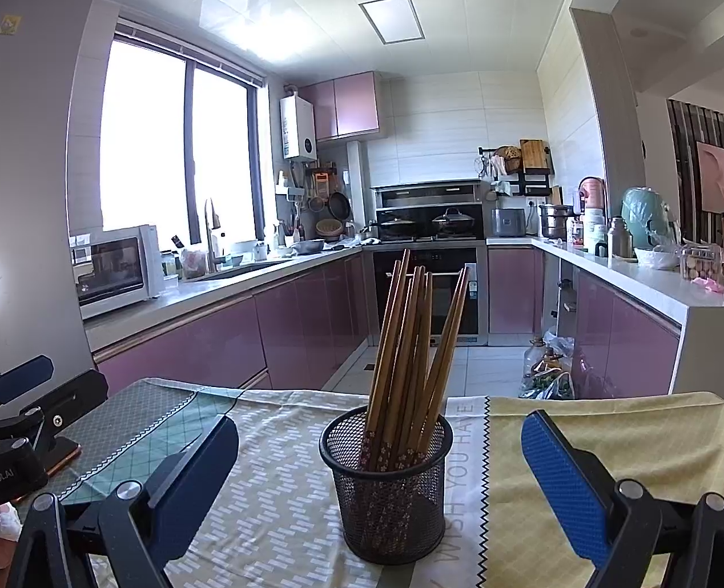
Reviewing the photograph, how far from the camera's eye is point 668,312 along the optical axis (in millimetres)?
496

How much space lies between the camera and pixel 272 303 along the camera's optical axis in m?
1.463

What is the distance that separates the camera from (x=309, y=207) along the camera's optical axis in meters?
2.886

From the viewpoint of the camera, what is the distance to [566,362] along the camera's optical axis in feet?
4.507

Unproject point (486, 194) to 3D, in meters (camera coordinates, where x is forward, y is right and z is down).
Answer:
(2.682, 1.014, -0.833)

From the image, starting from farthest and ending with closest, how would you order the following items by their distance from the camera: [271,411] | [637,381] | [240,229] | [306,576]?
[240,229]
[637,381]
[271,411]
[306,576]

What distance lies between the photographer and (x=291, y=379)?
1571 mm

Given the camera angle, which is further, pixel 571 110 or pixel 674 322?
pixel 571 110

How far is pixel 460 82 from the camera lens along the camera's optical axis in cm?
257.1

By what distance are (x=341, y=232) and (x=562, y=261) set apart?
1.876 metres

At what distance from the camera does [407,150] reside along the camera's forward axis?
2854 mm

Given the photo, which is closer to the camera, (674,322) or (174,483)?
(174,483)

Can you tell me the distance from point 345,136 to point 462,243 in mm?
1334

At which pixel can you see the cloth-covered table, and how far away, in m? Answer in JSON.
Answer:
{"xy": [633, 439], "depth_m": 0.266}

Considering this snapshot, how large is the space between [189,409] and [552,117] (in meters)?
2.922

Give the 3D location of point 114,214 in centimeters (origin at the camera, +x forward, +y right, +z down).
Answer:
(130.5, -114.9, -39.1)

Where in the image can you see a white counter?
(719, 314)

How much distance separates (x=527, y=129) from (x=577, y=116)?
90.4cm

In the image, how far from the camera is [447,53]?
219.8cm

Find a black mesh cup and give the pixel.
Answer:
[390,488]
